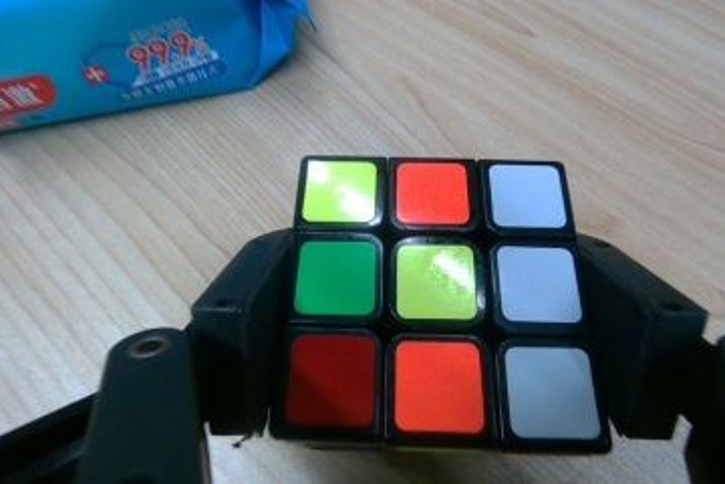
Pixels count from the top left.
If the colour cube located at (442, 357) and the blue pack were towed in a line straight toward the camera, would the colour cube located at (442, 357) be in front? yes
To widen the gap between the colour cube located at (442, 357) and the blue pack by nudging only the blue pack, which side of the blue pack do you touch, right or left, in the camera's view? right
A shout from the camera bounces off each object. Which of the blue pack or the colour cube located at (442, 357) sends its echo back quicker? the colour cube
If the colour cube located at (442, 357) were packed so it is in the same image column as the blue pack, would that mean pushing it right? no
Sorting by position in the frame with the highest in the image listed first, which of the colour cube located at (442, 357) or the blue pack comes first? the blue pack
